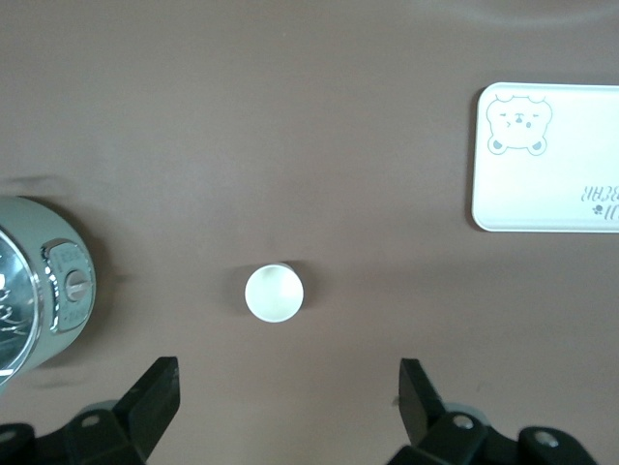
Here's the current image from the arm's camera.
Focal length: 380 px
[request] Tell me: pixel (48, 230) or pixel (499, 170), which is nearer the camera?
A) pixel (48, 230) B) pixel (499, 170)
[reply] A)
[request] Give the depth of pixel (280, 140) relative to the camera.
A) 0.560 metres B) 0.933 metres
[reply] A)
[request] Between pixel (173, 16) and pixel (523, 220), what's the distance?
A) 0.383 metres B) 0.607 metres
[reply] B)
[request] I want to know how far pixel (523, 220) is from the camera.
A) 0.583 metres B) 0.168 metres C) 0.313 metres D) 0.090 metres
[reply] A)
